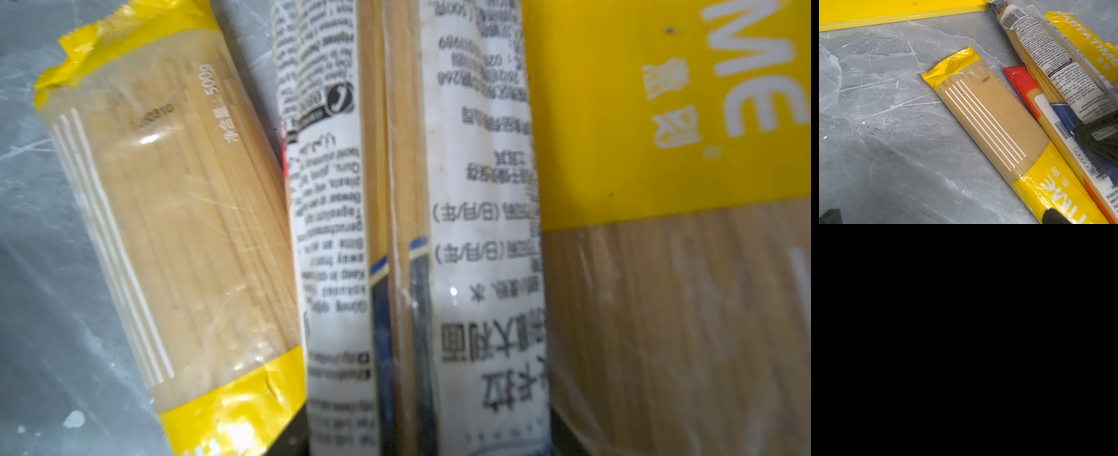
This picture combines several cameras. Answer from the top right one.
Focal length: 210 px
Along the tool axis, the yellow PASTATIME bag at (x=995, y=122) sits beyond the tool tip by 0.13 m.
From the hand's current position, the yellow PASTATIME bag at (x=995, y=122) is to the right.
